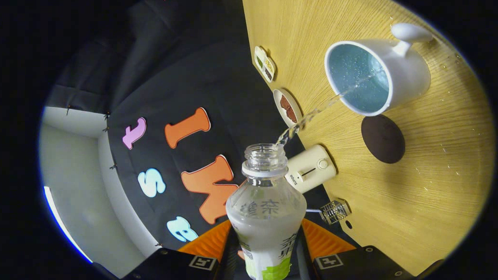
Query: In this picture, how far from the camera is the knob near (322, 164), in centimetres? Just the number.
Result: 39.2
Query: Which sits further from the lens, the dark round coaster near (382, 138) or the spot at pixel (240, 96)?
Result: spot at pixel (240, 96)
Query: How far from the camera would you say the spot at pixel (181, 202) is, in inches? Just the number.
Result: 30.6
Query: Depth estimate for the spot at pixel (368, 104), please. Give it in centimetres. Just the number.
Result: 10.8
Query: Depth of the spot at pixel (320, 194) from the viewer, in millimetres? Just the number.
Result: 667
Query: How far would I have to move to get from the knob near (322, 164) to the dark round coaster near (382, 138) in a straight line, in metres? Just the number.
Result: 0.222
